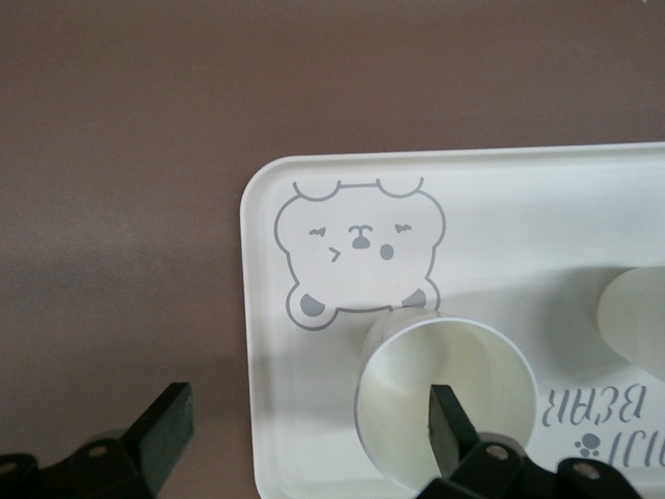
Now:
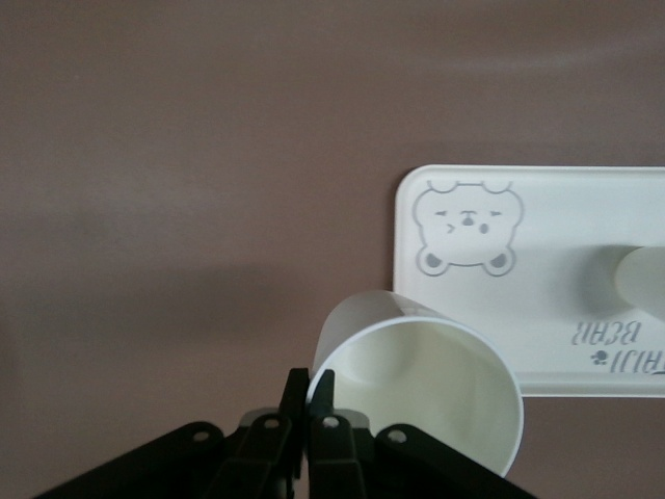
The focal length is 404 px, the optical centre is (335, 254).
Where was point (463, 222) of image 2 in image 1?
[354, 244]
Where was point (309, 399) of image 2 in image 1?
on the gripper
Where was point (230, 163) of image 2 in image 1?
out of view
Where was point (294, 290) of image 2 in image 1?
[102, 362]
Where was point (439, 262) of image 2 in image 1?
[321, 308]
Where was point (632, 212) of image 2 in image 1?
[611, 215]
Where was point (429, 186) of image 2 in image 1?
[296, 191]
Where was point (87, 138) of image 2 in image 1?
out of view
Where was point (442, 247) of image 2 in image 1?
[323, 285]
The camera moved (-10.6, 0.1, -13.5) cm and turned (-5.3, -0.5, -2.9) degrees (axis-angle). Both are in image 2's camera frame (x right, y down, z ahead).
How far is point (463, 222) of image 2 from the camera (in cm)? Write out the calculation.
Same point in image 1: (354, 244)
Lens distortion: small
Without the rotation = (354, 244) rotated by (5.3, 0.5, 2.9) degrees = (359, 207)
Shift in x = 359 - 463 = -104 px
Pixels from centre = 359 - 335 = 24 px
Depth = (focal length * move right - pixels from centre * move ahead) / shift = (404 * (-10.6) - 24 * (-13.5)) / (-104) = (-4282.4 - (-324)) / (-104) = -3958.4 / (-104) = 38.1 cm
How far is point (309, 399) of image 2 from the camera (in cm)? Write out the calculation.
Same point in image 1: it moves with the camera, so can't triangulate
Estimated depth ≈ 13.8 cm
